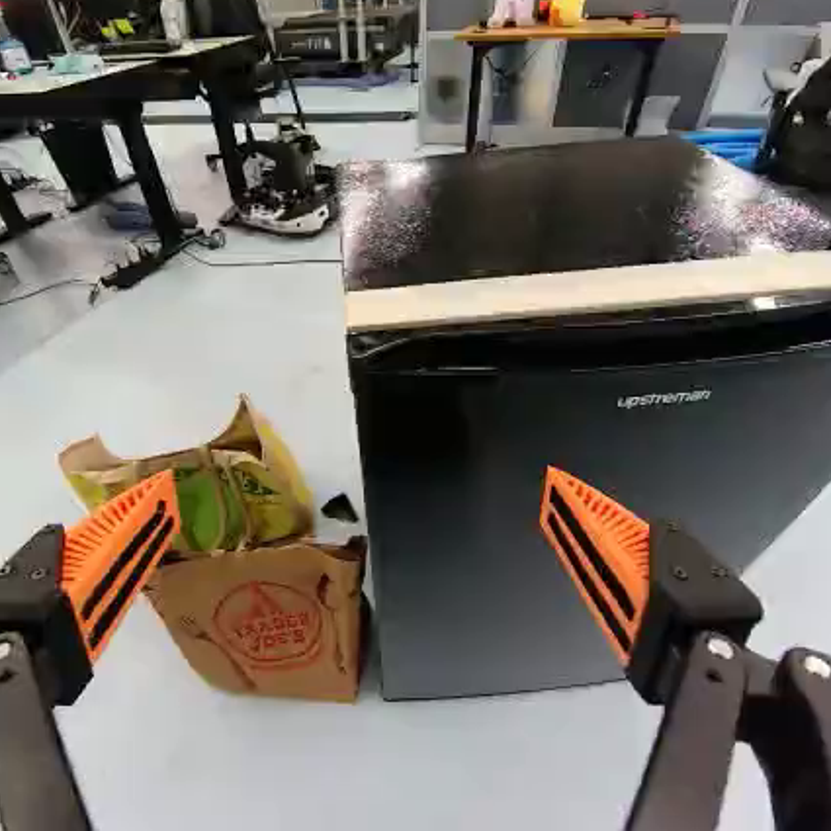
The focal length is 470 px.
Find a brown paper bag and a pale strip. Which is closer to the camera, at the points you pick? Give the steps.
Brown paper bag: pixel (264, 620), depth ~ 75.2 cm
Pale strip: pixel (808, 272), depth ~ 34.1 cm
Comparison: 34.1 < 75.2
Answer: pale strip
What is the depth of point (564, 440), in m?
0.37
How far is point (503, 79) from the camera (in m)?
2.76
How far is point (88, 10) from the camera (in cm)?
188.6
